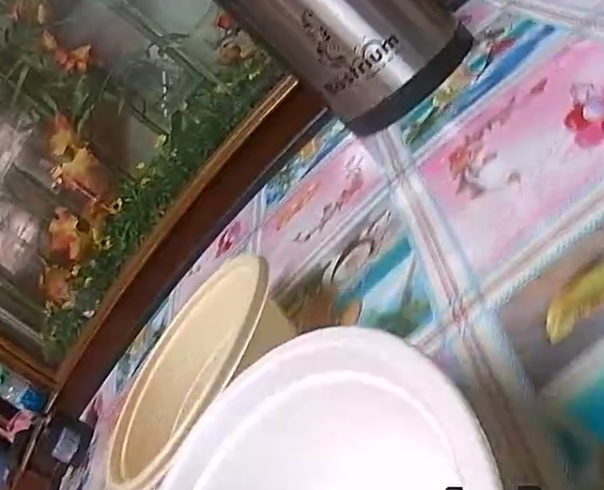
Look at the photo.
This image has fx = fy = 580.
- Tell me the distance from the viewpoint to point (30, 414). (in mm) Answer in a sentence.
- Point (30, 414) lies at roughly 1528 mm from the camera.
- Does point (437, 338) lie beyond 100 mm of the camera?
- Yep.
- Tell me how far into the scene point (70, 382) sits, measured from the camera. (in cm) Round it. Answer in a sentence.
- The estimated depth of point (70, 382) from the camera is 153 cm.
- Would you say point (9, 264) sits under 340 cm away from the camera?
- Yep.
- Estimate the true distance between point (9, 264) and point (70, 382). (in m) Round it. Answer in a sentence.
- Point (9, 264) and point (70, 382) sit about 0.37 m from each other.
